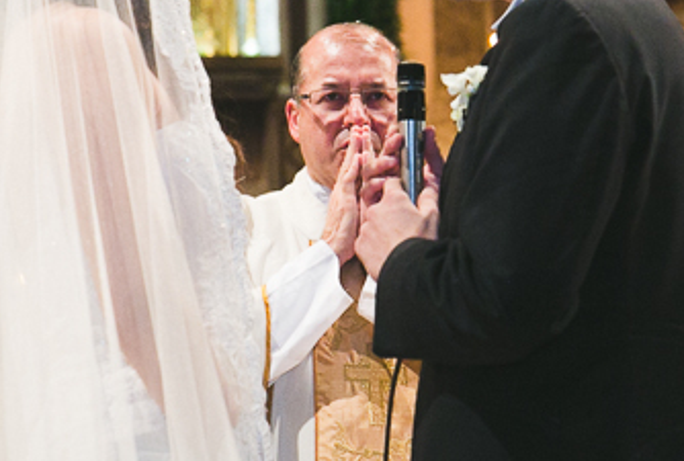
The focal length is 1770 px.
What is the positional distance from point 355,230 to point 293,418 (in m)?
0.91

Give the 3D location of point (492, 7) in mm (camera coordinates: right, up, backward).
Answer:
(844, 1251, -9896)

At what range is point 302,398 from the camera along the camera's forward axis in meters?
3.81

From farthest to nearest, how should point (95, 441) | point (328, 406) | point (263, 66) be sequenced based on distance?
point (263, 66)
point (328, 406)
point (95, 441)

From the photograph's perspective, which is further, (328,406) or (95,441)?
(328,406)

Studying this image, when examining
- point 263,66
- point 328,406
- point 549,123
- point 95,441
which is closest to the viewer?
point 549,123

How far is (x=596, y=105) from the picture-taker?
2259mm

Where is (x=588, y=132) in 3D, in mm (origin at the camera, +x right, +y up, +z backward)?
(314, 125, -2249)

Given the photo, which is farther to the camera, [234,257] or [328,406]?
[328,406]

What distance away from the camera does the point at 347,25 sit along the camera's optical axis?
13.7 ft

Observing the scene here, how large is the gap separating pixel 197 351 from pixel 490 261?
66cm

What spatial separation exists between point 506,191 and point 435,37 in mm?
7920

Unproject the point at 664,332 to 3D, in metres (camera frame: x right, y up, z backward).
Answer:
(0.42, -0.13, -2.34)

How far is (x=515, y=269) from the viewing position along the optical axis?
2.22m

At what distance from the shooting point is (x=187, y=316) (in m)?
2.72

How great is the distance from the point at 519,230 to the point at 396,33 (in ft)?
21.8

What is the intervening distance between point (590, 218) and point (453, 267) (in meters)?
0.19

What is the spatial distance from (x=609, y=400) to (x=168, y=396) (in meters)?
0.71

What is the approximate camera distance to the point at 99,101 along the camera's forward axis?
2.71 meters

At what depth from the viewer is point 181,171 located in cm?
278

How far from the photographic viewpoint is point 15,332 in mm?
2718

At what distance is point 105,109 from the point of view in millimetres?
2709
